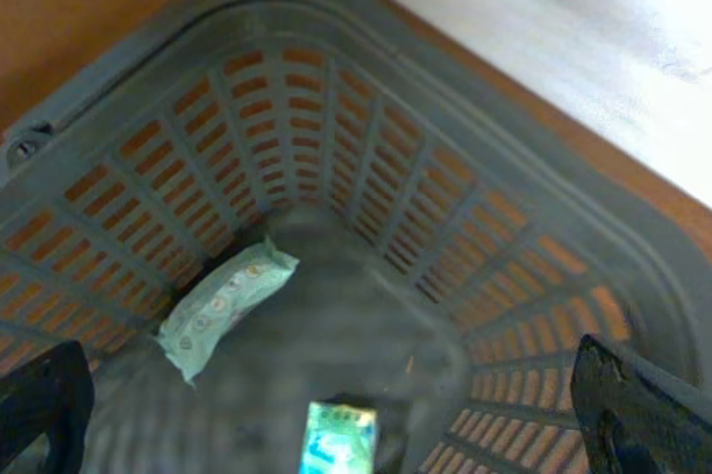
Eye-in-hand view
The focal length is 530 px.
Q1. Give the distance from the end effector fingertips to the grey basket located at (274, 104).
A1. 10.2 inches

Q2. To line the hand up with the green packet located at (340, 425), how far left or right, and how far up or down?
A2. 0.1 inches right / 10.3 inches down

Q3. How much distance separates the camera from the green packet located at (340, 425)?
A3. 15.3 inches

